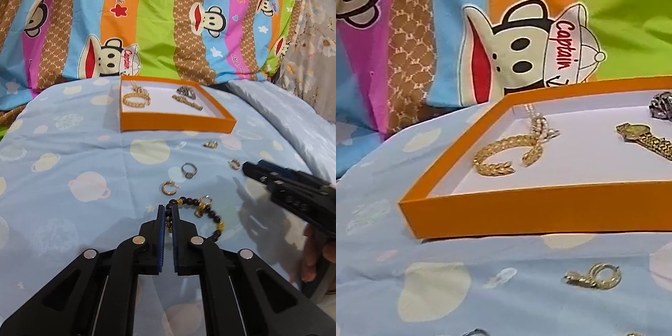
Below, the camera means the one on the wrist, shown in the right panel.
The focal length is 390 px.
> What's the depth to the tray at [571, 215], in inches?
8.5 inches
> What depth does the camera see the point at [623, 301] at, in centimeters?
16.6 centimeters
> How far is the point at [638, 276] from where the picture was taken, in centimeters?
17.7 centimeters
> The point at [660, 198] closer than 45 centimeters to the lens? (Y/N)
Y
